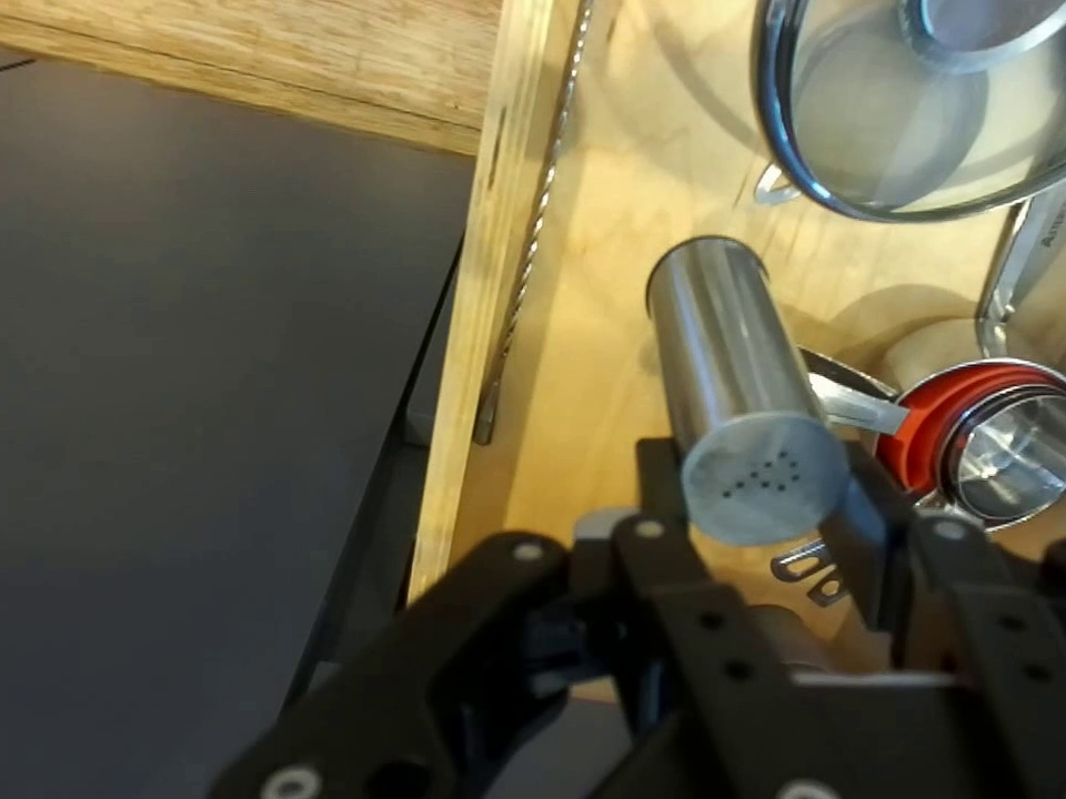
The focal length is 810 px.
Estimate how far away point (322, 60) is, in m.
0.851
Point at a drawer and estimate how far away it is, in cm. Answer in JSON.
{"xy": [621, 170], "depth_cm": 30.9}
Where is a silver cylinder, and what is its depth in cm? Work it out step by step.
Position in the image: (764, 453)
Endpoints: (667, 404), (806, 376)
Span in pixels = sqrt((806 - 667)^2 + (404 - 376)^2) = 142 px
Real span: about 2.9 cm
Depth = focal length * real span / span in pixels = 810 * 2.9 / 142 = 16.5 cm
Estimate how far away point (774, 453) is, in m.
0.155
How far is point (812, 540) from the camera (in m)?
0.356
